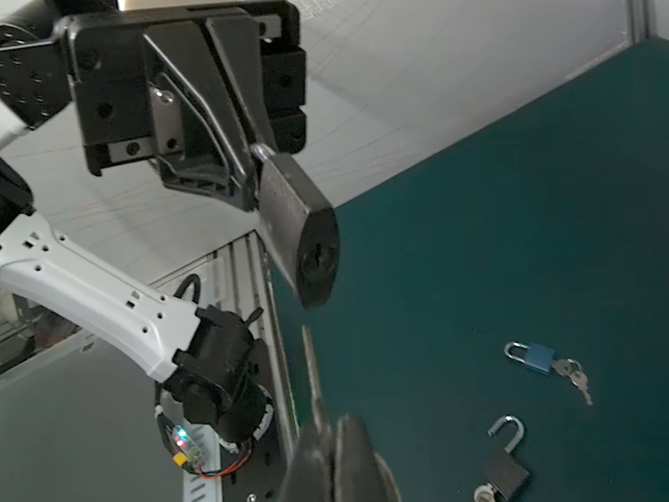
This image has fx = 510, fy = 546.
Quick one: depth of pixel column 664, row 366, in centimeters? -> 49.2 centimeters.
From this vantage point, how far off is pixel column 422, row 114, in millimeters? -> 825 millimeters.
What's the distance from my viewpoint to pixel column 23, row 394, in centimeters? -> 82.8 centimeters.
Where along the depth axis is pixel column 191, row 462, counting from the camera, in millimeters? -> 603 millimeters.
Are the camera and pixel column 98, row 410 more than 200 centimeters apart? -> No.
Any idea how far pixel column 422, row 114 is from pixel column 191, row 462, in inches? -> 22.2 inches.
